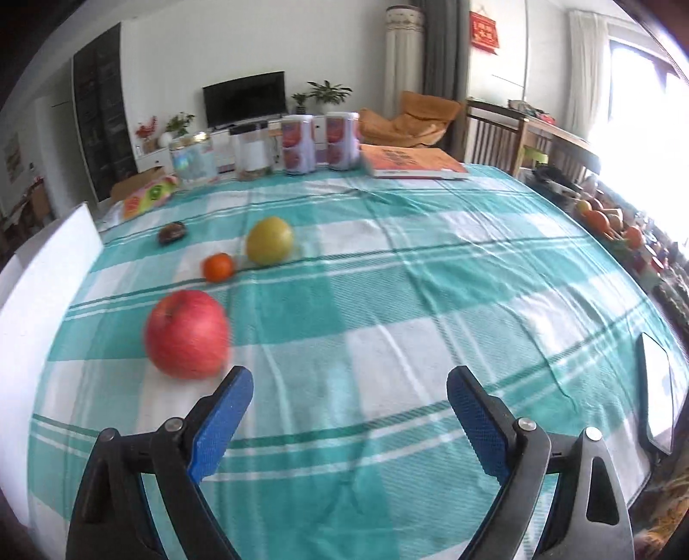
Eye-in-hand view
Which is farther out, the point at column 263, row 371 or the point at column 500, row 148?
That would be the point at column 500, row 148.
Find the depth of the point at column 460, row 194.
About 41.5cm.
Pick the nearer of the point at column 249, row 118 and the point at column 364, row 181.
The point at column 364, row 181 is the nearer one.
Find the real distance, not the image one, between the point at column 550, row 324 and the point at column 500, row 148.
About 210.9cm, straight-line.
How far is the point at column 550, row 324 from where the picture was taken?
20.7cm, roughly.
